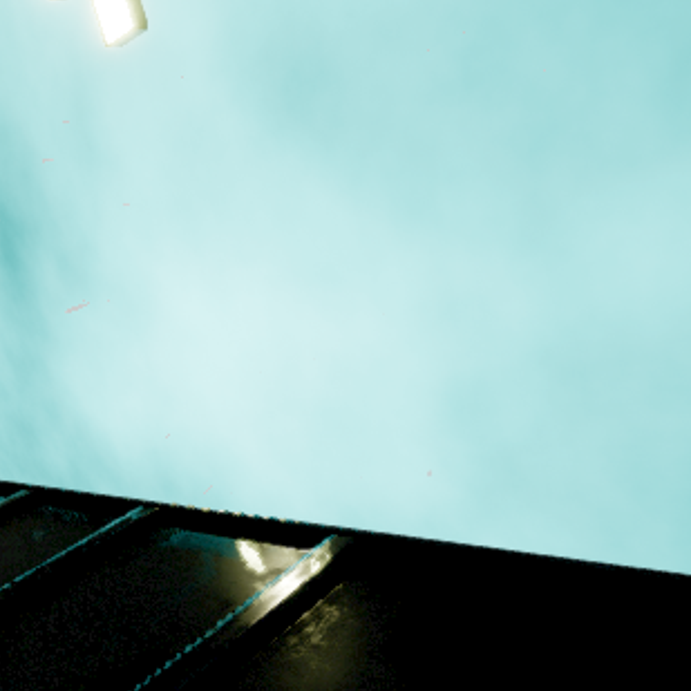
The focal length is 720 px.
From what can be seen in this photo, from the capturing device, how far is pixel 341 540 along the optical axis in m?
2.32

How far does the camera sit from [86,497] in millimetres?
3411

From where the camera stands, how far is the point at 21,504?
3679mm

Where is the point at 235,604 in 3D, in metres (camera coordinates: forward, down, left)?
(2.20, 0.86, 0.36)

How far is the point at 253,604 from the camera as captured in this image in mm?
2021

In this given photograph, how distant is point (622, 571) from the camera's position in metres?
1.77

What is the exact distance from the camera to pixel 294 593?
2034 millimetres

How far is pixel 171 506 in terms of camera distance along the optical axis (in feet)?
9.75

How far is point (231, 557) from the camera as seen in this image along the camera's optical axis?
8.37 feet

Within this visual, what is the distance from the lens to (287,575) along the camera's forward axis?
215 centimetres
